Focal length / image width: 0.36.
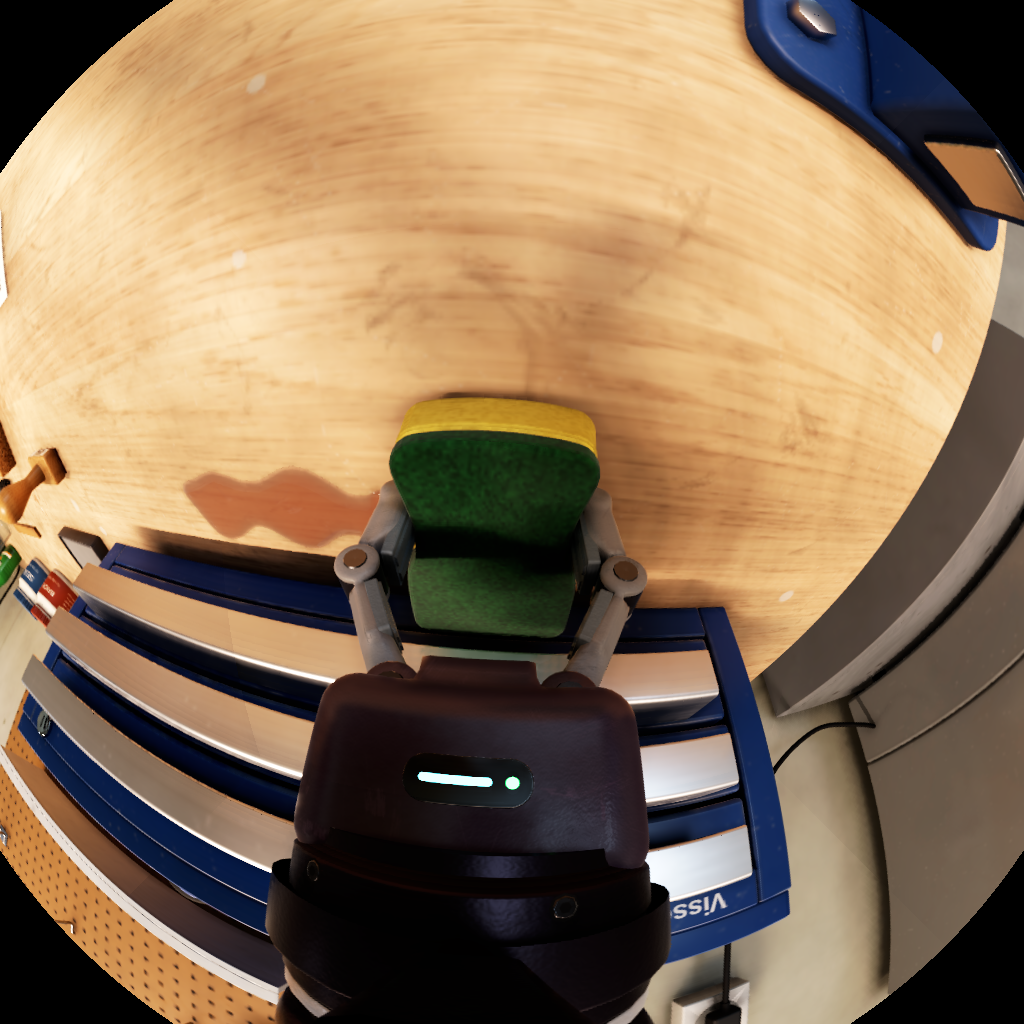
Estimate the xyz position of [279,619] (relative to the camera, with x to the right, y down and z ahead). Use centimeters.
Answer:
(-13.4, 6.2, 17.8)

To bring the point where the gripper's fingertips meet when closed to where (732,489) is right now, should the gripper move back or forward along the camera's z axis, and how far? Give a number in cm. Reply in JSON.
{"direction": "forward", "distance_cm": 2.9}

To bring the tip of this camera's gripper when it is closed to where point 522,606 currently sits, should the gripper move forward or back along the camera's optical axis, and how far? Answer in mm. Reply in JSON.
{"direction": "forward", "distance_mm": 19}

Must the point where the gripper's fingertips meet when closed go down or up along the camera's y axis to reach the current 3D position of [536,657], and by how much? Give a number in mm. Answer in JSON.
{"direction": "down", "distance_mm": 60}

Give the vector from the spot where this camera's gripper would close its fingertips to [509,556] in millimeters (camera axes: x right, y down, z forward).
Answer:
(5, 14, 0)

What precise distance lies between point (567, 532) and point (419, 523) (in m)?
0.04

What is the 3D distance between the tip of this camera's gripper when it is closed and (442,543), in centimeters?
1.9

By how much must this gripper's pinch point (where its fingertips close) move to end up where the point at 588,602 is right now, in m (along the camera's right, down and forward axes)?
(0.050, 0.051, 0.085)

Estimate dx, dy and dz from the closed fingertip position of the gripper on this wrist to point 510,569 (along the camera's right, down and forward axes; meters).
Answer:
(0.005, 0.019, 0.005)

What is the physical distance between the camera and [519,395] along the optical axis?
0.414 feet

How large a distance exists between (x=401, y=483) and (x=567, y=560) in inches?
2.23

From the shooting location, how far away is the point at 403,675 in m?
0.07

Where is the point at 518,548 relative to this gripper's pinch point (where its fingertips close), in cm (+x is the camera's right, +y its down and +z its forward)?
(0.8, 1.1, -0.3)

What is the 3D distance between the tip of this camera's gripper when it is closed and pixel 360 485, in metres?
0.07

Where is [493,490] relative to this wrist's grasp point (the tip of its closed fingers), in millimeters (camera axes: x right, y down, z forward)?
(1, -6, -17)

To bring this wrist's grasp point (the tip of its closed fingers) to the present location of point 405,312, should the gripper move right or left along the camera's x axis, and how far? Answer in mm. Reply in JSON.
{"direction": "left", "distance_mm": 29}

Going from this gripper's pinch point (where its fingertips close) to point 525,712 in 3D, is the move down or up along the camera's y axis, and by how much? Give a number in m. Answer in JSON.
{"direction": "down", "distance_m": 0.031}

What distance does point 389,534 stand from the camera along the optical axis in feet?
0.33

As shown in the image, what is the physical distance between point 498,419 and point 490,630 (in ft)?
0.30

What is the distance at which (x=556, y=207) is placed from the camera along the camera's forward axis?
0.08 m
